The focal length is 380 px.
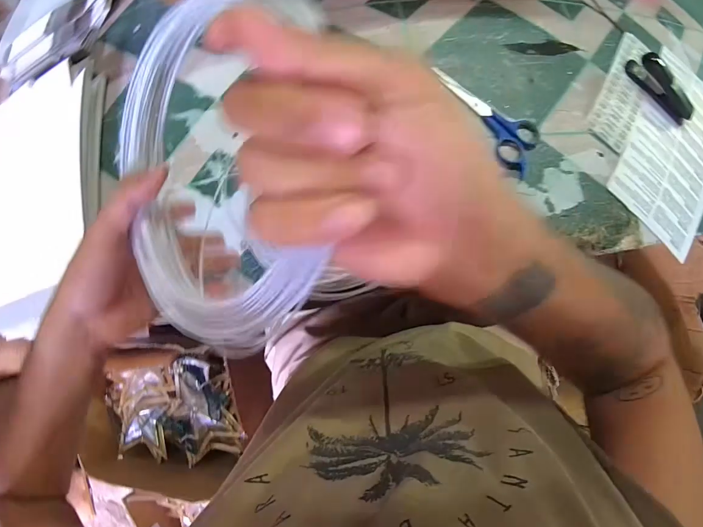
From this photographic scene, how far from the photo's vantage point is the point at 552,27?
1.296 ft

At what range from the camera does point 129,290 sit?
0.734ft

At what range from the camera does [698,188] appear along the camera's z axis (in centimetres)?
35.7

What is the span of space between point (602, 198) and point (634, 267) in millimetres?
737

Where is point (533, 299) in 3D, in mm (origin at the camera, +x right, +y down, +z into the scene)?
(92, 18, 175)

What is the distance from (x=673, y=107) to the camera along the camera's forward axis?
34.4 centimetres

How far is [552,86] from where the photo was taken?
15.65 inches

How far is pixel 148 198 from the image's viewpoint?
0.696 ft

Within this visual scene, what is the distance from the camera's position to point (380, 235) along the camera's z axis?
14.6 centimetres

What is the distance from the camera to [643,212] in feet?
1.218

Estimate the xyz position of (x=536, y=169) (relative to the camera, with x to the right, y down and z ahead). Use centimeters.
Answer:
(21.7, -11.1, 39.5)

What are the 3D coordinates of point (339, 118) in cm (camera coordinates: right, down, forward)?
(-0.4, -4.3, 10.6)

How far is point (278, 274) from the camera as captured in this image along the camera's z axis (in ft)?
0.451
